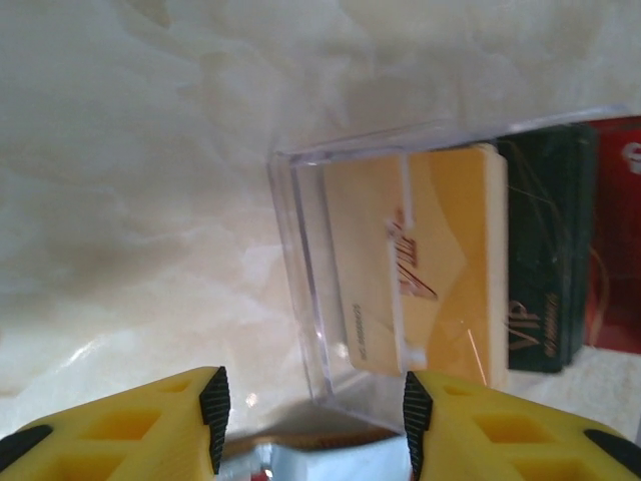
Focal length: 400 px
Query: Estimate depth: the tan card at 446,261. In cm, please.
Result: 12.8cm.
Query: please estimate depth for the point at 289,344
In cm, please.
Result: 15.5cm.
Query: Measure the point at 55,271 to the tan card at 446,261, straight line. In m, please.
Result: 0.116m.
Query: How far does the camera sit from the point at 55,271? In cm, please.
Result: 10.7cm.
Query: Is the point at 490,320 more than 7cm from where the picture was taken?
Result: Yes.
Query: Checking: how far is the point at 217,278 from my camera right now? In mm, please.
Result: 134mm.
